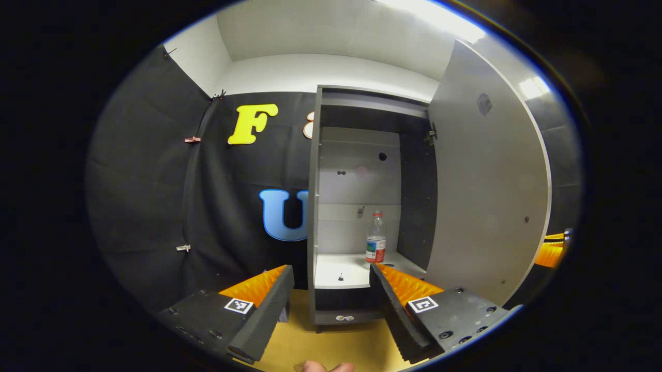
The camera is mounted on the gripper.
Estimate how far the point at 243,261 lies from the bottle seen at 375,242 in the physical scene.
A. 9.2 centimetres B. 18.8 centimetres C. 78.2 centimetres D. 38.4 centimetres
C. 78.2 centimetres
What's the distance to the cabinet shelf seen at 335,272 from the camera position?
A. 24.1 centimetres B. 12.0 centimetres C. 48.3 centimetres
C. 48.3 centimetres
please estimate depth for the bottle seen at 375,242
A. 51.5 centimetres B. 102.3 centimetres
A. 51.5 centimetres
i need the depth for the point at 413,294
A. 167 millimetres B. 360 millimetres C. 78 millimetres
C. 78 millimetres
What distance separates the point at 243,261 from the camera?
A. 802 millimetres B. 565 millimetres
A. 802 millimetres
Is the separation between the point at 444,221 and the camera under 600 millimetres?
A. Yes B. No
A. Yes
